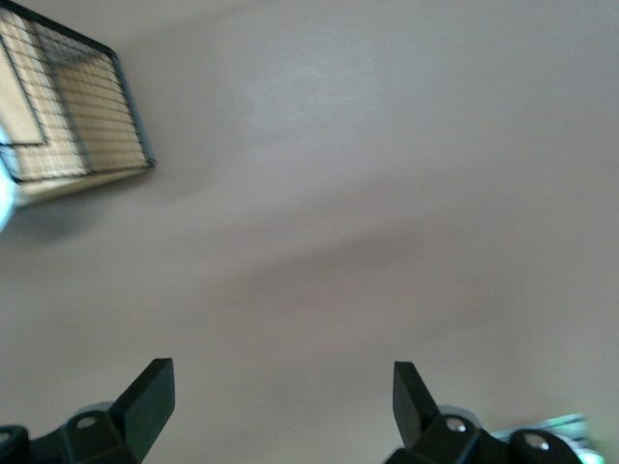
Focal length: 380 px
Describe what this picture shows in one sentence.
Two black gripper fingers reach up from the bottom edge in front of a plain pale grey surface, with part of a dark wire-framed basket with a tan inside at the upper left and a bit of something green and white at the lower right.

Tell me which of point (139, 387) and point (140, 211) sits nearer to the lens.
point (139, 387)

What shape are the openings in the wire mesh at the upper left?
The openings look roughly rectangular.

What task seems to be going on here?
Unclear; the gripper isn't visibly holding anything.

Tell me if the point at (68, 116) is nearer to the camera than 200 millimeters.
No

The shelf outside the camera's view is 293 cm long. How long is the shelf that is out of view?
293 cm

